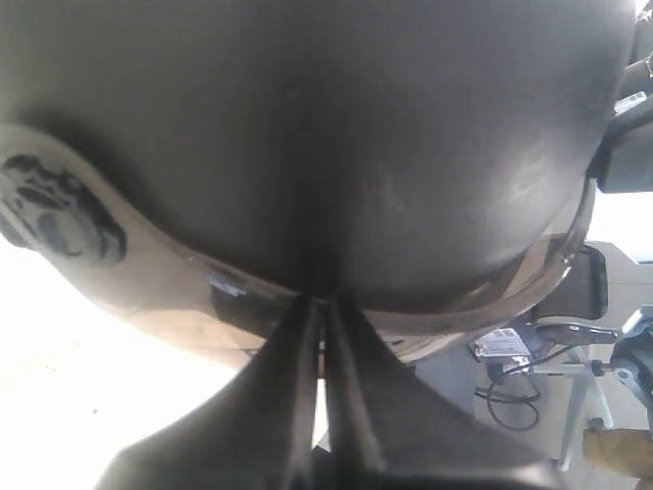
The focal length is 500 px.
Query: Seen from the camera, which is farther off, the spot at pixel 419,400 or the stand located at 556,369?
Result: stand located at 556,369
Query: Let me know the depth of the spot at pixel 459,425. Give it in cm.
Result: 6.5
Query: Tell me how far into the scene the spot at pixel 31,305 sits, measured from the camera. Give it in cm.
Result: 36.7
